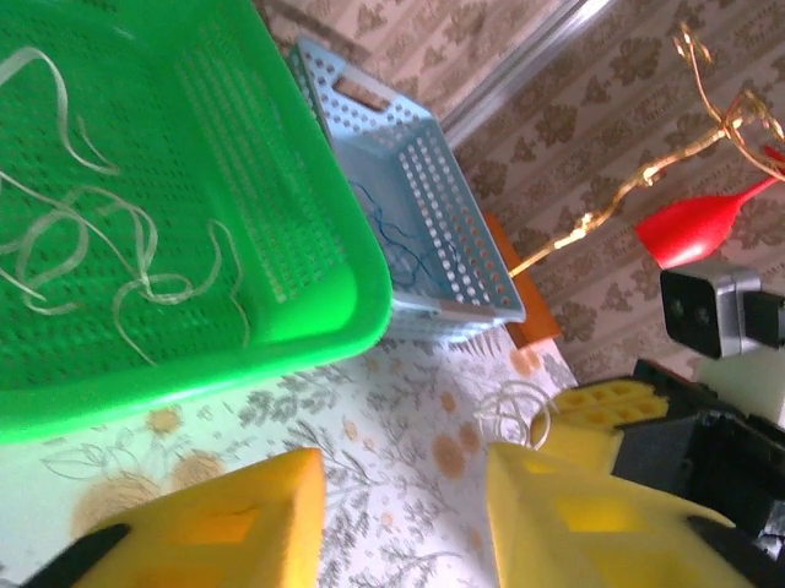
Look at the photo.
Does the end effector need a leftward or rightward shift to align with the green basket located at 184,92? left
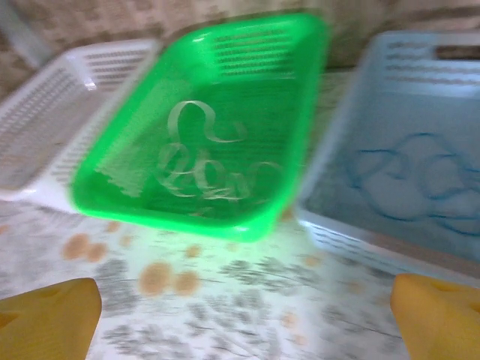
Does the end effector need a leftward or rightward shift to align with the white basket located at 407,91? right
